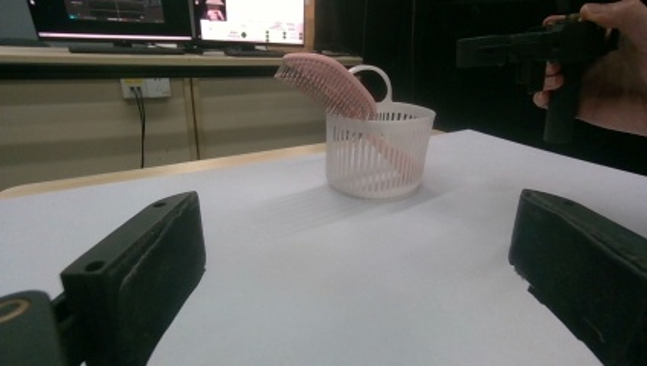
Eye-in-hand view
<question>Estimate the distance from the camera to the basket at (377, 153).</question>
<answer>356 mm</answer>
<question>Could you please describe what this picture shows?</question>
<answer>A pink hairbrush sits in a pale slotted plastic basket on a white tabletop, with dark gripper jaws in the foreground, a hand holding a black device at the right, and monitors in the background.</answer>
<question>Let me know the depth of the hairbrush at (325, 84).</question>
<answer>329 mm</answer>
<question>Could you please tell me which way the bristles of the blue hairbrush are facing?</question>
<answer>The hairbrush is pink, not blue; its bristles face downward.</answer>
<question>In this picture, how far from the camera is the point at (110, 28)?</question>
<answer>1480 mm</answer>
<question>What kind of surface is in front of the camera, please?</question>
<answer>It is a table with a smooth white top.</answer>
<question>Which is more close to camera, the point at (585, 35) or the point at (305, 38)?</question>
<answer>The point at (585, 35)</answer>
